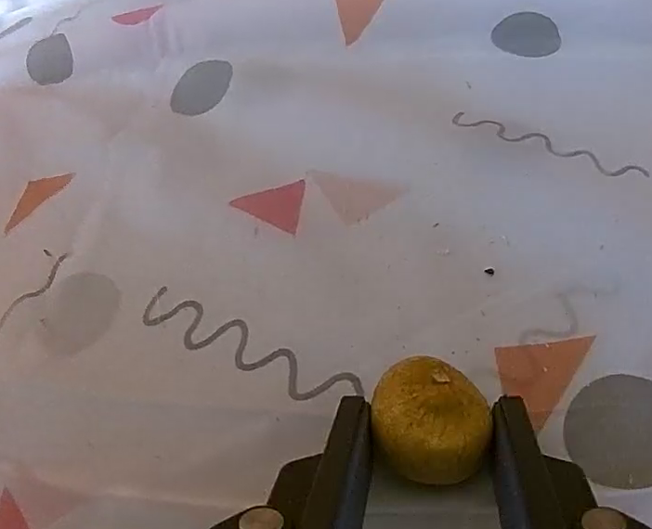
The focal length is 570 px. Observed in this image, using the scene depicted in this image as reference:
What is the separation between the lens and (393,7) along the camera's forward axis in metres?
0.22

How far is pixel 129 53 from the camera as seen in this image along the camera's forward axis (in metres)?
0.25

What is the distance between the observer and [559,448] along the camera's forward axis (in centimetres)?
11.2

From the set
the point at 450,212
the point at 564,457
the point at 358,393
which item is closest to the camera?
the point at 564,457

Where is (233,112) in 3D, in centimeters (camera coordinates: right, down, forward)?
(-3.7, -5.8, 21.3)

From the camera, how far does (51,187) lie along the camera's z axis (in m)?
0.20

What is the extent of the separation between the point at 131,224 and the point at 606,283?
0.15 metres

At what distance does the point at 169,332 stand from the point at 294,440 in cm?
4.8

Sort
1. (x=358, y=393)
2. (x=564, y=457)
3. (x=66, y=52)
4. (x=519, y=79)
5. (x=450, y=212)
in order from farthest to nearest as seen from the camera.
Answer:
(x=66, y=52) → (x=519, y=79) → (x=450, y=212) → (x=358, y=393) → (x=564, y=457)

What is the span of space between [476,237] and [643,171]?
6.4 cm

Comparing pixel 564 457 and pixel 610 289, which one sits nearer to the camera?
pixel 564 457

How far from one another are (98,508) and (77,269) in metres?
0.08

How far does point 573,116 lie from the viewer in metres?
0.18

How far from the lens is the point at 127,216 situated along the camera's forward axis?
0.19 meters

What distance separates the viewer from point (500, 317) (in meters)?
0.14

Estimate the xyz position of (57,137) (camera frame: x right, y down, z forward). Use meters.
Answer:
(-0.119, -0.053, 0.225)

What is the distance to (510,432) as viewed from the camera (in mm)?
99

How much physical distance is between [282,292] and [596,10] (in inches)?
6.92

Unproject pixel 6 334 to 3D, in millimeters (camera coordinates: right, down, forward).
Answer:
(-101, 21, 157)

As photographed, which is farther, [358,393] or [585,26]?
[585,26]

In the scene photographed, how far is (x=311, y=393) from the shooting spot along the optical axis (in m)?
0.13

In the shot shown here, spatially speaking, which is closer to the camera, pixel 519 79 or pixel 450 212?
pixel 450 212
